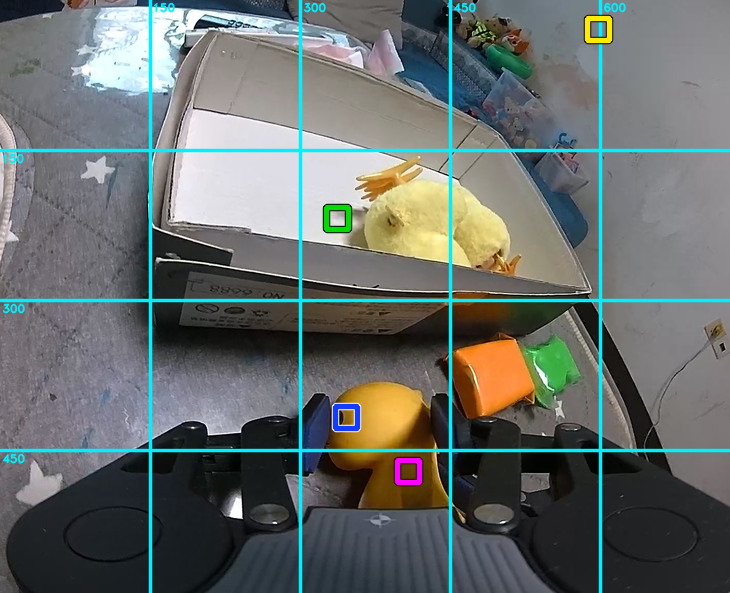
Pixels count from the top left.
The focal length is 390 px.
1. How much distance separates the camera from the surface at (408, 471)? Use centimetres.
12.7 centimetres
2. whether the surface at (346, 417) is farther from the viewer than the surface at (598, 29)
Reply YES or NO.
NO
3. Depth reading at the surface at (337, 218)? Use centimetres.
26.0 centimetres
